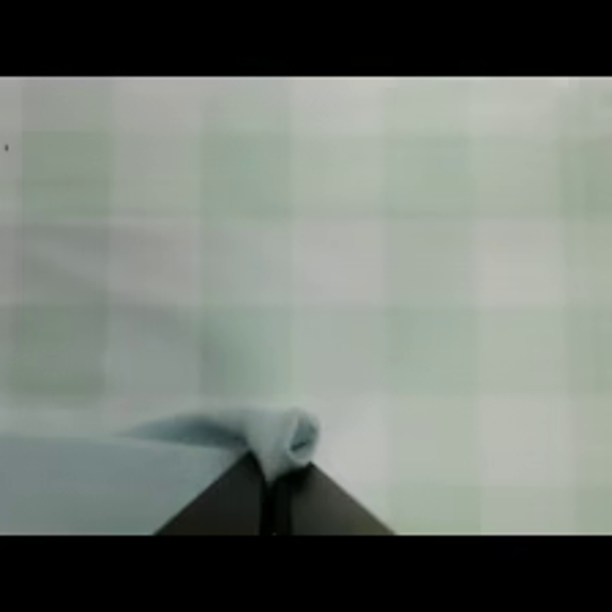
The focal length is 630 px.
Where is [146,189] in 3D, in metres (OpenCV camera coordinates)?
(-0.052, -0.066, 0.275)

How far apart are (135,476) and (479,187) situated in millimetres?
196

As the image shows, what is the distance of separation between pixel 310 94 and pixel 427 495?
18.3 centimetres

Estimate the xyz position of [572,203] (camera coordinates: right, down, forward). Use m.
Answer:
(0.137, -0.061, 0.280)

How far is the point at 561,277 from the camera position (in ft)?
0.914

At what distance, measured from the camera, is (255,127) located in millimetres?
278

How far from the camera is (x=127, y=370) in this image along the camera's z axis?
26.6 centimetres

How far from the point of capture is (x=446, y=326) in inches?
10.83

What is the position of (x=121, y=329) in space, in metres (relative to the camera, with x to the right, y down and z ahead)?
(-0.062, -0.005, 0.268)

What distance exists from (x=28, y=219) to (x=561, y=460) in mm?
253

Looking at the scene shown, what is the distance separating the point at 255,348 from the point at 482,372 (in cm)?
10.0

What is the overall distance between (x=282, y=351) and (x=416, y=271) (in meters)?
0.069

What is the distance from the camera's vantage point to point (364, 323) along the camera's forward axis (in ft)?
0.897

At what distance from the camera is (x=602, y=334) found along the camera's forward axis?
278mm

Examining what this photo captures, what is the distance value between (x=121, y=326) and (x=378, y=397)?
0.376 feet

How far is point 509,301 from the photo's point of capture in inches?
10.91

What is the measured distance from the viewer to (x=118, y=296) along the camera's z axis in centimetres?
26.9

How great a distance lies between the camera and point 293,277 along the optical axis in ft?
0.898
